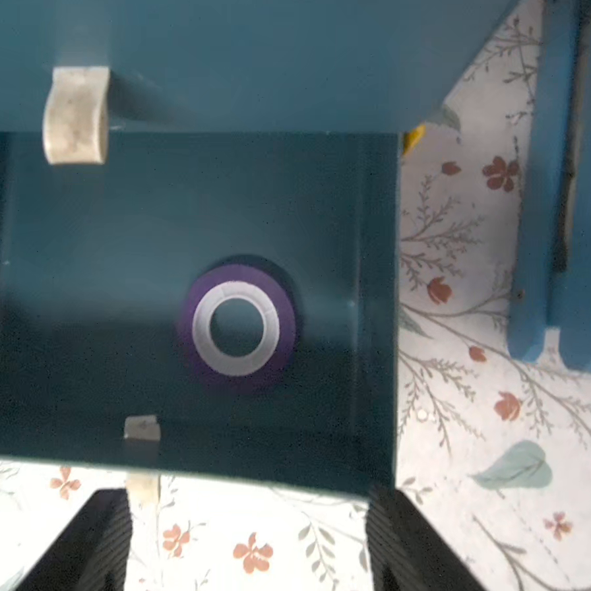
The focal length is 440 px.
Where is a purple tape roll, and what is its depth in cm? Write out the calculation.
Position in the image: (232, 282)
Edges: (180, 313), (295, 342)
Size in the image = sqrt((295 - 180)^2 + (342 - 313)^2) = 119 px
Physical size ≈ 5.5 cm
Distance from the camera = focal length * physical size / size in the image = 440 * 5.5 / 119 = 20.3 cm
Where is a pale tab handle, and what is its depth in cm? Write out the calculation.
Position in the image: (78, 93)
Edges: (74, 163), (77, 67)
Size in the image = sqrt((77 - 74)^2 + (163 - 67)^2) = 96 px
Physical size ≈ 2.3 cm
Distance from the camera = focal length * physical size / size in the image = 440 * 2.3 / 96 = 10.5 cm
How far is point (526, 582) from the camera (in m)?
0.191
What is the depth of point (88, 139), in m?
0.104
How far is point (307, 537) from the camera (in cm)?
20.1
